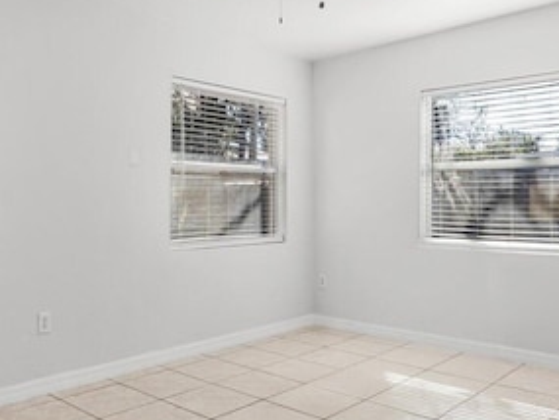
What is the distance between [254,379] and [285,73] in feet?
8.56

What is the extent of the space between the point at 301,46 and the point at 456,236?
1.93m

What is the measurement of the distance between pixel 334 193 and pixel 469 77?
4.66 ft

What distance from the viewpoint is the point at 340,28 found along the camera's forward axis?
431cm

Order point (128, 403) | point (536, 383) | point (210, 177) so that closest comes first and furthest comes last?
point (128, 403)
point (536, 383)
point (210, 177)

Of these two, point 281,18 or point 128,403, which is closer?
point 128,403

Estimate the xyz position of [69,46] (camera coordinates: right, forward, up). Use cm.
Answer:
(-129, 337, 100)

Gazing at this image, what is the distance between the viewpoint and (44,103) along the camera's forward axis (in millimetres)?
3235

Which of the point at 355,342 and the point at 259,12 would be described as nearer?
the point at 259,12

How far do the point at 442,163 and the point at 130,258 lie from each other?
2.52m

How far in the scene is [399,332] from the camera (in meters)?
4.80

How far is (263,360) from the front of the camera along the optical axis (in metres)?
4.14

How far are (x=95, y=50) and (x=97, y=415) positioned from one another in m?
2.17

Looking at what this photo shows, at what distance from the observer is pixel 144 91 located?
3.84m

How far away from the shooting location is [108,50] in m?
3.60

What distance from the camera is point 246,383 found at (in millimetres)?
3596

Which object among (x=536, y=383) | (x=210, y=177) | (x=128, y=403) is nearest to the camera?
(x=128, y=403)

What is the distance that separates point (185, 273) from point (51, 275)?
3.50ft

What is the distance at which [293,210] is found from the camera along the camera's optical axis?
508 cm

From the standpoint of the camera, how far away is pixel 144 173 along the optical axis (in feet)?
12.6

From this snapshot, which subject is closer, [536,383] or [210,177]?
[536,383]

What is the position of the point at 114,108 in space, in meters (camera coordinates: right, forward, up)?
(-1.08, 3.64, 0.65)

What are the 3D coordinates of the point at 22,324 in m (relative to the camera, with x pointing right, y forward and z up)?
(-1.47, 3.14, -0.65)
